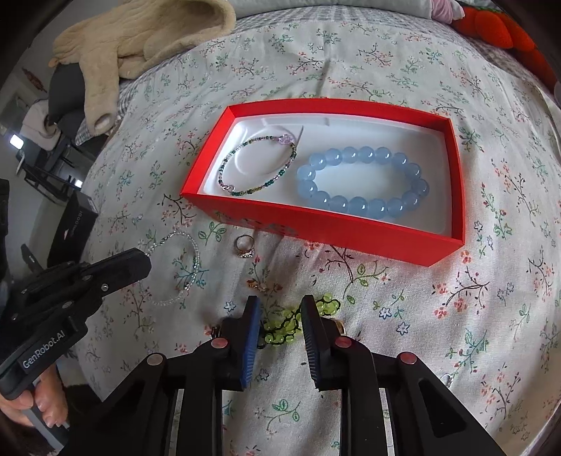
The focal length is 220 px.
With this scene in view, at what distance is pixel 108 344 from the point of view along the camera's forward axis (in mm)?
184

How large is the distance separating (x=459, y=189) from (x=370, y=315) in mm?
100

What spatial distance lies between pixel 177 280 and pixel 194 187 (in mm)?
93

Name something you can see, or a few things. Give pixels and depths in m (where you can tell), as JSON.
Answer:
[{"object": "clear bead bracelet", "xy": [189, 260]}, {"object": "red box", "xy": [316, 225], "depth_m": 0.122}, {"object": "thin seed-bead bracelet", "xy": [291, 158]}, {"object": "blue bead bracelet", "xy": [361, 205]}, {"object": "green bead bracelet", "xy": [281, 324]}, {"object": "beige blanket", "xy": [140, 35]}]

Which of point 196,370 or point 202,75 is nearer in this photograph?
point 196,370

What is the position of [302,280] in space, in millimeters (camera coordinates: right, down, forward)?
(14, 23, 149)

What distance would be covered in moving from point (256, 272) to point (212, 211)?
0.194ft

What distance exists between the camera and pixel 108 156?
0.323 m

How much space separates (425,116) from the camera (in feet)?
0.334

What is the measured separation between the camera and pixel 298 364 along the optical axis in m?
0.135

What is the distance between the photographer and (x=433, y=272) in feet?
0.411

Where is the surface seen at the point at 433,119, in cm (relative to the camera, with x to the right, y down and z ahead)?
(10.3, -8.6, 10.1)

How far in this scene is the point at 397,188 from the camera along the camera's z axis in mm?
113

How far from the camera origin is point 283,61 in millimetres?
255

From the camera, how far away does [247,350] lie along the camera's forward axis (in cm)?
7.6

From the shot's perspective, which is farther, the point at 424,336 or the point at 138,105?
the point at 138,105

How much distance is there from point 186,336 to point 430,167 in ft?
0.746

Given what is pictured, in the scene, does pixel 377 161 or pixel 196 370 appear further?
pixel 377 161
